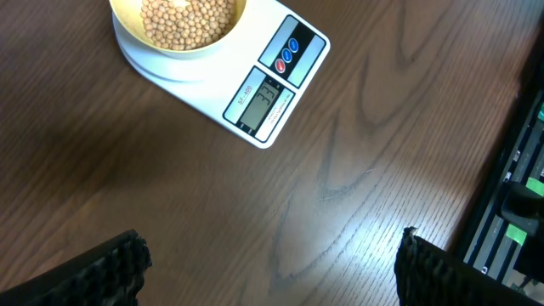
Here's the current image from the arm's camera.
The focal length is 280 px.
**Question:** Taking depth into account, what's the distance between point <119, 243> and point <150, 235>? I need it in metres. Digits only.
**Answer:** 0.236

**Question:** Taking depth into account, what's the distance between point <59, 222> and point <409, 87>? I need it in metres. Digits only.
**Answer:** 0.427

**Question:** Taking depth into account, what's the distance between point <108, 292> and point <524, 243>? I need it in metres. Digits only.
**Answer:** 0.421

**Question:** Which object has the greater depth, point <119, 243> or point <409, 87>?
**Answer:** point <409, 87>

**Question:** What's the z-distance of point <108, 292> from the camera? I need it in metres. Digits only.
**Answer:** 0.080

